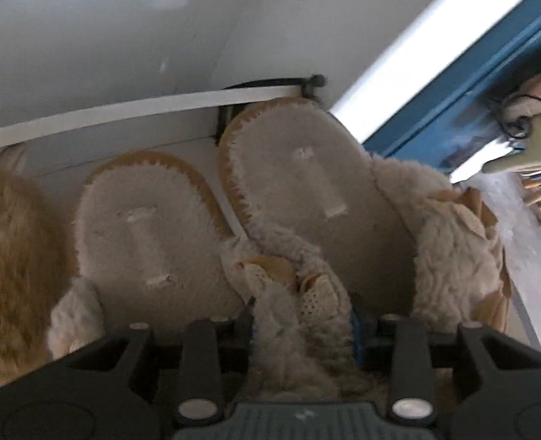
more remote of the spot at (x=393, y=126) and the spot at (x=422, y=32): The spot at (x=393, y=126).
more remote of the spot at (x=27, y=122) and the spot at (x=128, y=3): The spot at (x=128, y=3).
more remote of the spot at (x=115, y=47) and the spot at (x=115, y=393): The spot at (x=115, y=47).
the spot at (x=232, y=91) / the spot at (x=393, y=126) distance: 33.2 centimetres.
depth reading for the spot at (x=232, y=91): 27.6 centimetres.
